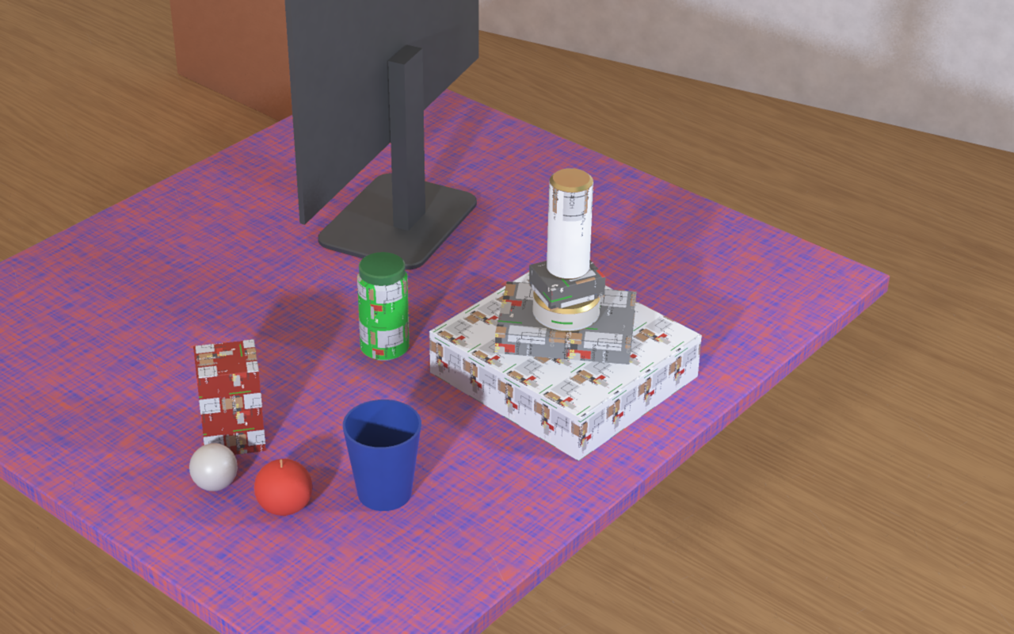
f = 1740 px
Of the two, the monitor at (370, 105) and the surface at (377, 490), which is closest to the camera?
the surface at (377, 490)
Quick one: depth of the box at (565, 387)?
roughly 2.1 metres
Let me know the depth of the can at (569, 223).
roughly 2.1 metres
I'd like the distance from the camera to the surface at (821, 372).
roughly 3.6 metres
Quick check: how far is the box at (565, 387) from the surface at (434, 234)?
roughly 0.5 metres
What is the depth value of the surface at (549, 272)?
roughly 2.2 metres
